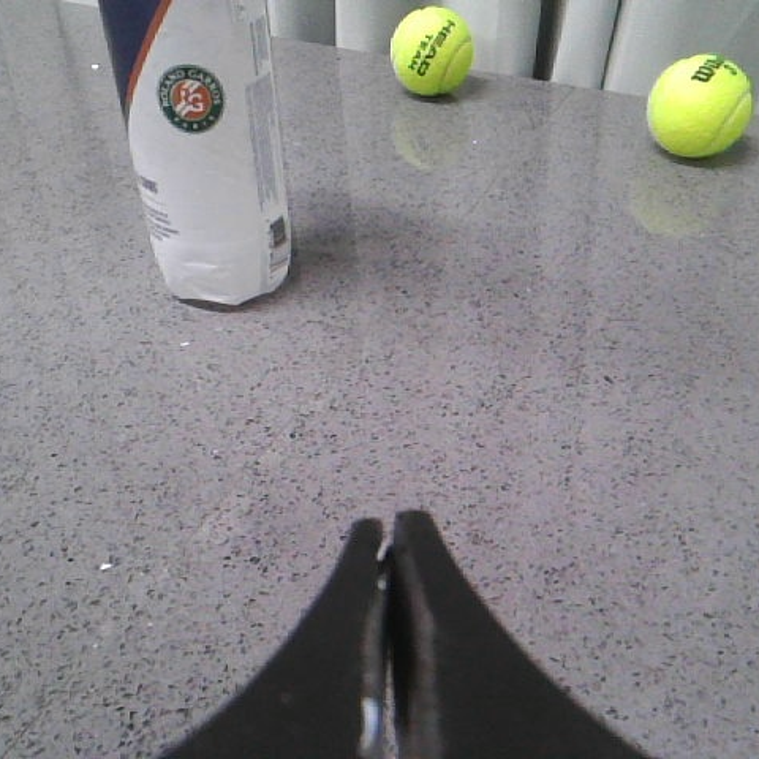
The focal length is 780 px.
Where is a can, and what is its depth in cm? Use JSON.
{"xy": [193, 59], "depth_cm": 32.6}
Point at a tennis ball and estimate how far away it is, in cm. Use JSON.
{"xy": [432, 40], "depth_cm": 59.6}
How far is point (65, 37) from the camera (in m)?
0.750
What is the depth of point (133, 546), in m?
0.300
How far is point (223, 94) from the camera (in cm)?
34.1
